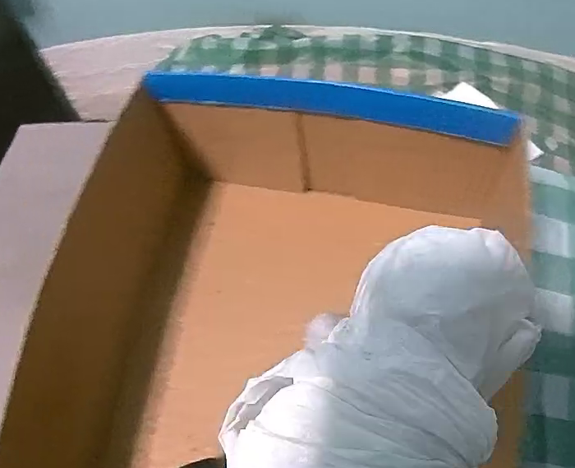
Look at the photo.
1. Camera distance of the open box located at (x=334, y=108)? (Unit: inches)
11.1
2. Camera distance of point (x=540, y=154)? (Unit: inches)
29.8
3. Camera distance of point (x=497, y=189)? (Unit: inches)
11.6
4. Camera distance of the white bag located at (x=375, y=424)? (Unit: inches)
3.1
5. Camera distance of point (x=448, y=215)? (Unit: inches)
13.6
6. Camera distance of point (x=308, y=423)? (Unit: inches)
3.2
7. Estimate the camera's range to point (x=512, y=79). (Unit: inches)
31.8
